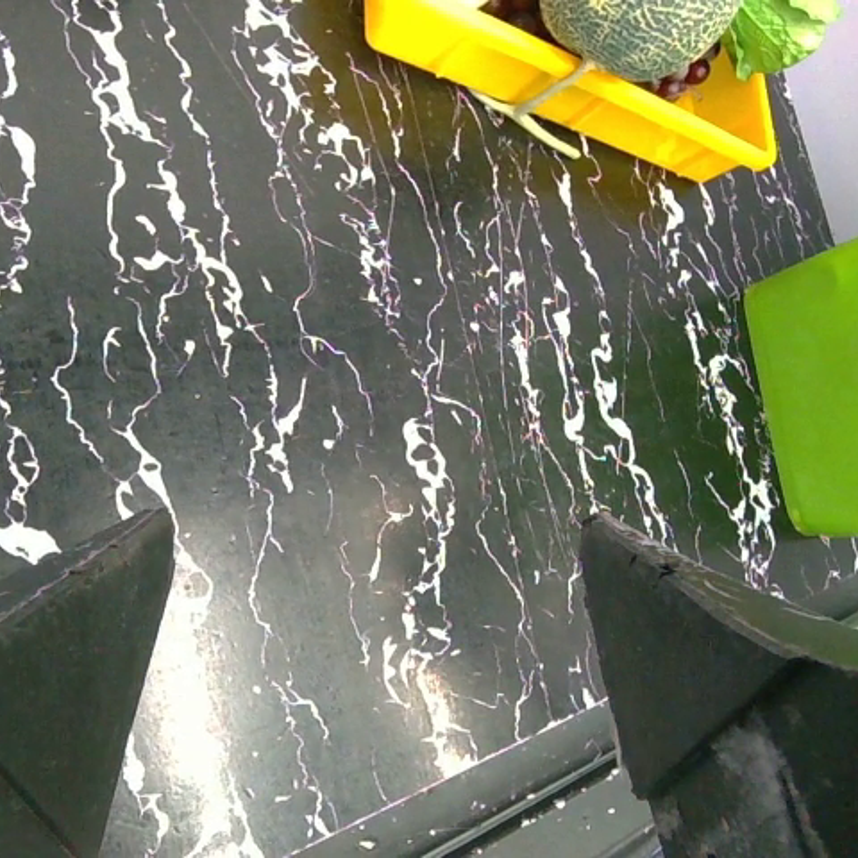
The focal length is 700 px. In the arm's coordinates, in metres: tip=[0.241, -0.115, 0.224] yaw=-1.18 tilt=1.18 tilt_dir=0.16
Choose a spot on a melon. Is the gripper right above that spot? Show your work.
Melon: at (642, 40)
Going straight down, the gripper lands at: (156, 572)
Gap right in the picture ≈ 0.217 m
Gap up in the picture ≈ 0.303 m
Picture right, in the arm's axes = (cos(yaw), sin(yaw)) = (cos(-1.18), sin(-1.18)) = (0.381, -0.925)
Picture up, in the arm's axes = (-sin(yaw), cos(yaw)) = (0.925, 0.381)
Move = gap right * picture right + gap up * picture up = 0.217 * (0.381, -0.925) + 0.303 * (0.925, 0.381) = (0.363, -0.085) m
New position = tip + move = (0.241, -0.115) + (0.363, -0.085) = (0.604, -0.200) m
Distance to move = sqrt(0.363^2 + (-0.085)^2) = 0.373 m
Lined up (within 0.02 m)? 0.373 >= 0.02, so no
